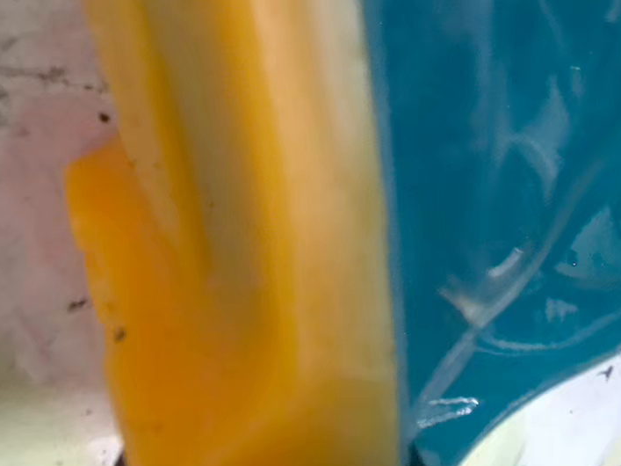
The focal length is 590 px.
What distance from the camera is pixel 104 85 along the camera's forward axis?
0.322ft

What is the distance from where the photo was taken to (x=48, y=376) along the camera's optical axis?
115 millimetres

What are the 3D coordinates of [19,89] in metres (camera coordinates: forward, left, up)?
(0.091, 0.048, 0.022)

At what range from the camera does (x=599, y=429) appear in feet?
0.768

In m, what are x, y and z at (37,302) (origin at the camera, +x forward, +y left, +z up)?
(0.108, 0.050, -0.011)

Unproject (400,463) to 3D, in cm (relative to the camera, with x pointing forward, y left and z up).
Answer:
(8.1, -1.1, -2.6)

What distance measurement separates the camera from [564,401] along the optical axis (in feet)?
0.705

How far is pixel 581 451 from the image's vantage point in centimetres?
23.3

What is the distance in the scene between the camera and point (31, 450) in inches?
4.69

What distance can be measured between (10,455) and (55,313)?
27 mm

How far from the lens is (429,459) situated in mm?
172

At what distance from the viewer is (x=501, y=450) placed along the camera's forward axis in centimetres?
20.6

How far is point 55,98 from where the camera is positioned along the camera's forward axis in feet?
0.311
